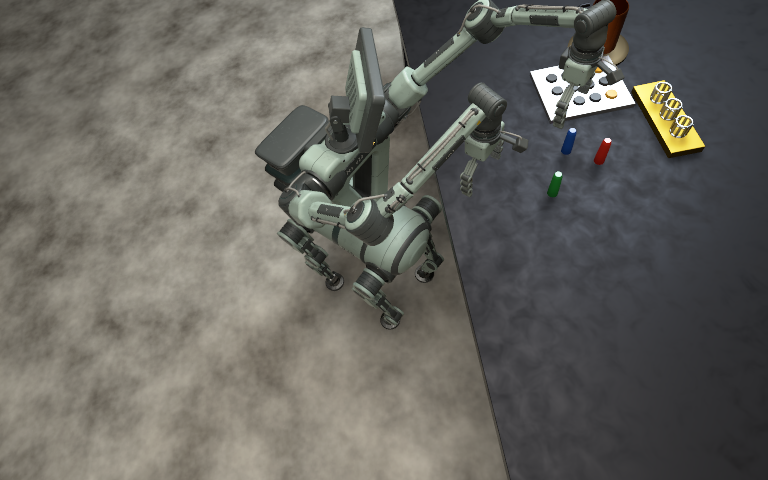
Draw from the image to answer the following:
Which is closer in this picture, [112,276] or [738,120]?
[738,120]

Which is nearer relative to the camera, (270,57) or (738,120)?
(738,120)

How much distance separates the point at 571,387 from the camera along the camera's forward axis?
3.701 ft

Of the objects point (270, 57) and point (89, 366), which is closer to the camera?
point (89, 366)

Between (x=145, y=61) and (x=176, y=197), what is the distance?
1.310 meters

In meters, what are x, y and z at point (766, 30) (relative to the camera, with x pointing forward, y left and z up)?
(1.568, -1.288, 0.706)

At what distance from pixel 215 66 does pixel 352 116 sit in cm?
247.2

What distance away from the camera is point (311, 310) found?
2249mm

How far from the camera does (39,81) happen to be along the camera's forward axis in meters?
3.390

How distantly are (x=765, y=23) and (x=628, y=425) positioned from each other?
1.467m

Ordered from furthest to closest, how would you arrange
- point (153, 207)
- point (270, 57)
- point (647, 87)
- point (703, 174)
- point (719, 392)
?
1. point (270, 57)
2. point (153, 207)
3. point (647, 87)
4. point (703, 174)
5. point (719, 392)

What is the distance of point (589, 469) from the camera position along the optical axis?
1043 mm

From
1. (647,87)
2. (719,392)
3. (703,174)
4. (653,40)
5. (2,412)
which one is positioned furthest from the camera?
(2,412)

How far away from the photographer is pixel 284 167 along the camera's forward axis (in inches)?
58.00

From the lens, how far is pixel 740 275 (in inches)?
47.17

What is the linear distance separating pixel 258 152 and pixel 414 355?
3.680 ft

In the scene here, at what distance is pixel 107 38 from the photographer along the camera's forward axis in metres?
3.524

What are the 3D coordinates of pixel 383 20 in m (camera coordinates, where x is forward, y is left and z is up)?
(3.183, 0.003, 1.501)

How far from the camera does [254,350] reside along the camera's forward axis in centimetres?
219.3

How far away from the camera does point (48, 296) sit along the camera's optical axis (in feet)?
8.189

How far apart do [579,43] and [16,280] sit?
2.991 meters

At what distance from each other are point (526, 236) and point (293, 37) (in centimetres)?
257.2

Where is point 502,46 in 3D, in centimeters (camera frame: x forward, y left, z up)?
(170.3, -43.4, 70.8)
